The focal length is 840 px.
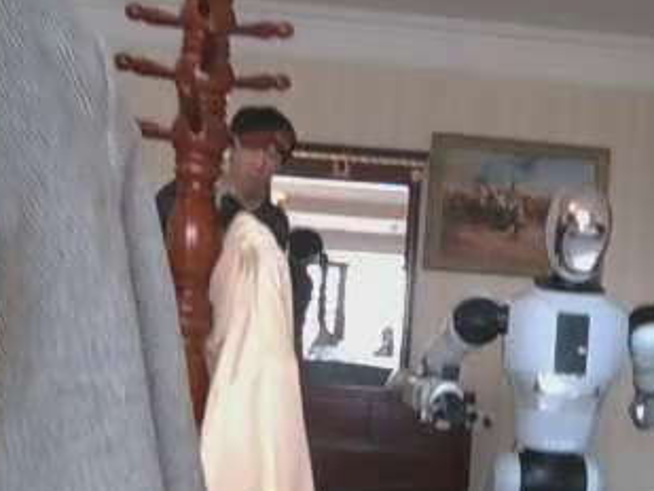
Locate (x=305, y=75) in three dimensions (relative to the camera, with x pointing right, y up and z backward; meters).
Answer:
(-0.083, 0.752, -3.846)

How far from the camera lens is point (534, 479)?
1892mm

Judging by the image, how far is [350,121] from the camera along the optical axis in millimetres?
3804

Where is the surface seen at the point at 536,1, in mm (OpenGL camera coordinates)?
(875, 1011, -3497)

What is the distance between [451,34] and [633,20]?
79.8 cm

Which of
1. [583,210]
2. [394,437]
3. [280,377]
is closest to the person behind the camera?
[280,377]

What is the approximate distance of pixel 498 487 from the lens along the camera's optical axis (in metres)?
1.941

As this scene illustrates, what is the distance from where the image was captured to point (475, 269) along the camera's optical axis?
3.687m

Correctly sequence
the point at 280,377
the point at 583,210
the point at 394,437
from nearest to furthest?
the point at 280,377 < the point at 583,210 < the point at 394,437

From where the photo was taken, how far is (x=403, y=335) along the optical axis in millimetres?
3618

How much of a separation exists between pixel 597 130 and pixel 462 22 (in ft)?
2.563

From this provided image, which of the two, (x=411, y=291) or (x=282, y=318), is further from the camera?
(x=411, y=291)

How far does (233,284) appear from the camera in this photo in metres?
1.213

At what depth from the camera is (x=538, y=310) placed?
1.864 m

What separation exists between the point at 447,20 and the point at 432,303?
126.5cm

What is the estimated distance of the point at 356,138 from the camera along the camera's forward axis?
12.447ft

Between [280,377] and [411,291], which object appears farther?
[411,291]

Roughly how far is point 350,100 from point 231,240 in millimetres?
2658

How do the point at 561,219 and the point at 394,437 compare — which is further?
the point at 394,437

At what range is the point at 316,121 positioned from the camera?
3.809 m

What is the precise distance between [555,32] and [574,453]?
2.429 meters

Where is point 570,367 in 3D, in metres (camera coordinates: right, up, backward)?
(0.551, -0.274, -1.827)

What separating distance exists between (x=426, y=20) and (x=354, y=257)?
43.85 inches
